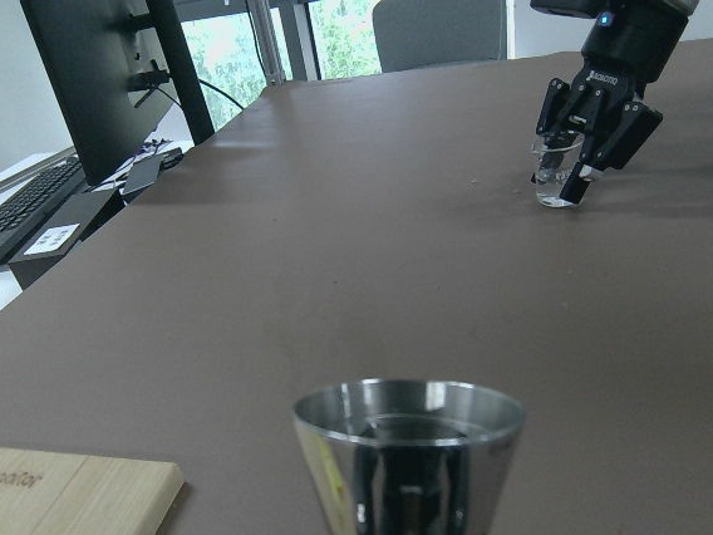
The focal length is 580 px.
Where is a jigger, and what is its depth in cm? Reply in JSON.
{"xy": [409, 457], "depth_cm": 9.9}
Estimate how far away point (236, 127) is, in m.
1.03
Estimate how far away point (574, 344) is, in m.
0.41
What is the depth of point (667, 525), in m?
0.29
